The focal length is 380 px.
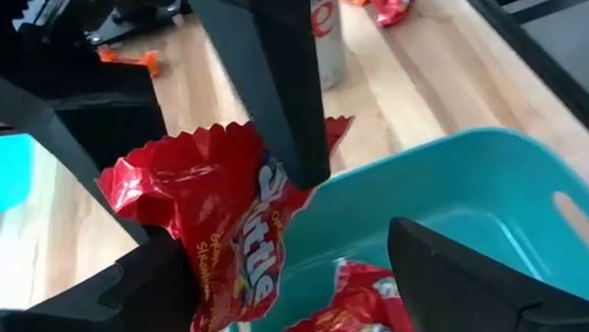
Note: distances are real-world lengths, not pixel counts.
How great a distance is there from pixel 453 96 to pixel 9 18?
336 mm

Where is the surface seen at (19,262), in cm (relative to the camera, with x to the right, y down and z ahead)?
(-27.2, 9.5, 34.8)

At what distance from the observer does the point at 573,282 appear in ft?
0.777

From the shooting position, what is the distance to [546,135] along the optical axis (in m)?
0.315

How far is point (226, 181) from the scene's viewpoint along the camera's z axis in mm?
89

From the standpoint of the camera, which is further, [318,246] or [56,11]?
[318,246]

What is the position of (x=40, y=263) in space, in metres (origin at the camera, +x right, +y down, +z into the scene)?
(-0.246, 0.095, 0.343)

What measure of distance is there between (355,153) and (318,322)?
150 millimetres

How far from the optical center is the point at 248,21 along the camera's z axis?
6.8 cm

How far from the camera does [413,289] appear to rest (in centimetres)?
9.4

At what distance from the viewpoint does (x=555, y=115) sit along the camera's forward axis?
1.060 feet

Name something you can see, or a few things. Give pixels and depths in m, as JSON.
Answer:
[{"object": "packet", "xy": [212, 232], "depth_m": 0.087}]

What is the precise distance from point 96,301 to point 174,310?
0.075 feet

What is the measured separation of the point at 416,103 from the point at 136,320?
0.337 m

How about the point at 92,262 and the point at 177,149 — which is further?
the point at 92,262

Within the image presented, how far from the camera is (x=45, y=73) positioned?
0.340 ft

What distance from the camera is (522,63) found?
35.7 centimetres

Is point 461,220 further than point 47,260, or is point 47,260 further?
point 47,260
